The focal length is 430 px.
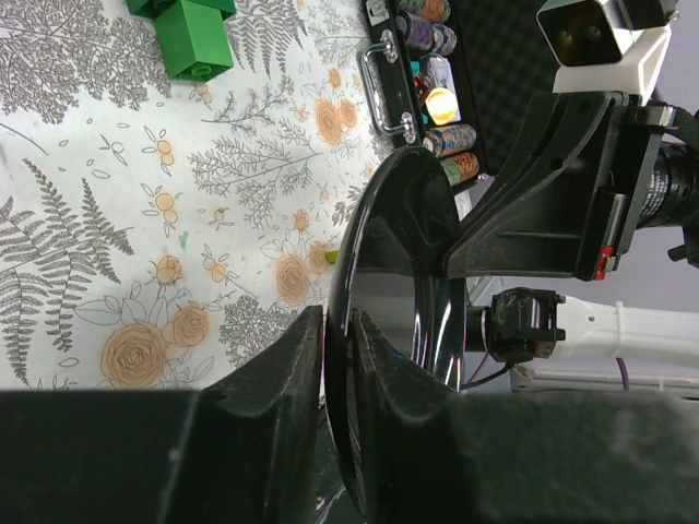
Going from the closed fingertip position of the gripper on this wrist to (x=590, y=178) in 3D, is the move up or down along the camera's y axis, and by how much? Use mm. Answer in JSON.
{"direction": "up", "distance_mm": 64}

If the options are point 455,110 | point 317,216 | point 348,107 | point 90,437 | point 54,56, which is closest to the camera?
point 90,437

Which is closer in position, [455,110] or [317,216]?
[317,216]

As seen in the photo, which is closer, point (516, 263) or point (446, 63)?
point (516, 263)

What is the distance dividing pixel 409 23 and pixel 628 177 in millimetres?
380

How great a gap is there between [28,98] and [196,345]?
16.6cm

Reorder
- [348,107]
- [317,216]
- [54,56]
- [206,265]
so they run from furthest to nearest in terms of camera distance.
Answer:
[348,107] > [317,216] > [206,265] > [54,56]

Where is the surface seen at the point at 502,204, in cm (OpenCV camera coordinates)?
(8.7, -3.3, 22.8)

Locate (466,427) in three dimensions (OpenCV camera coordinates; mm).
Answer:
(9, 12, 32)

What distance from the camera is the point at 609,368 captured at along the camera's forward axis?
75.0cm

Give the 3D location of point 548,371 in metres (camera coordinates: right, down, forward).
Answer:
(0.384, 0.195, 0.785)

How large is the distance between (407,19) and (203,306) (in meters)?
0.43

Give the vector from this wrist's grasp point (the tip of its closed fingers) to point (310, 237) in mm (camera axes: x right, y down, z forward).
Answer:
(-26, -44, 240)

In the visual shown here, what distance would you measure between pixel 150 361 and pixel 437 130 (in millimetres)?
451

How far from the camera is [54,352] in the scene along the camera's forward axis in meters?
0.22

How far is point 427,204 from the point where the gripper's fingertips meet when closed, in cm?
8.7

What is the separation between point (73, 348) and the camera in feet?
0.73

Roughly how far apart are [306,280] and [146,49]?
20.8 cm

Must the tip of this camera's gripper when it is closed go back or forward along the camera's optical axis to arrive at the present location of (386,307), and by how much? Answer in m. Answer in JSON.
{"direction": "forward", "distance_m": 0.046}

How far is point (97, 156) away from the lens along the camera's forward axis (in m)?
0.24

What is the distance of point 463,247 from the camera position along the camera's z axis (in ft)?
0.74

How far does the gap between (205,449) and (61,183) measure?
0.801ft

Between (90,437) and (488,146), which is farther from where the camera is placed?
(488,146)

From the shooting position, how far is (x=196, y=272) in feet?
0.95

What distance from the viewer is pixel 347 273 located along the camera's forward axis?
0.13 metres

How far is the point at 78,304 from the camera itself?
22.7cm

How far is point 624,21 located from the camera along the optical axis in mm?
217
